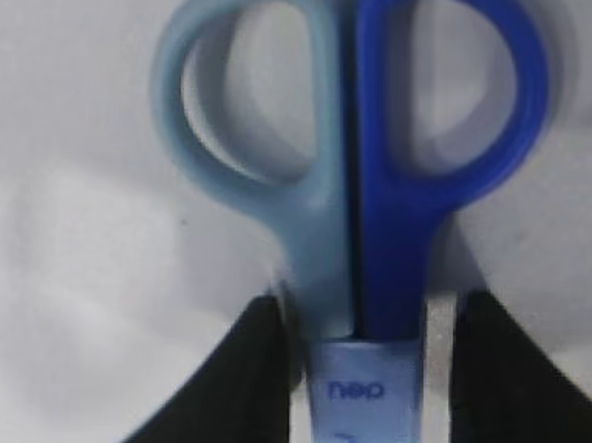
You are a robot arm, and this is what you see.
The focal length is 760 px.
Q1. What's the camera depth reading for point 328,198? A rough figure will do.
A1. Approximately 11 cm.

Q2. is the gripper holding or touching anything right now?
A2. its two dark fingers are on either side of the blue scissors, near the end with the lettering, though it's hard to tell if they're touching.

Q3. distance from camera to the blue scissors located at 354,172? A rough figure will do.
A3. Approximately 11 cm.

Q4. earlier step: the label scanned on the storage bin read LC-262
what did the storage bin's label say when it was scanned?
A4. it said LC-262

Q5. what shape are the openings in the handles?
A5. they're rounded, roughly oval loops.

Q6. Point 430,36 and point 68,340: how much farther off is the second one? A rough figure will do.
A6. Approximately 3 cm.

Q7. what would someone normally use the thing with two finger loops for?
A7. it's used for cutting things like paper.

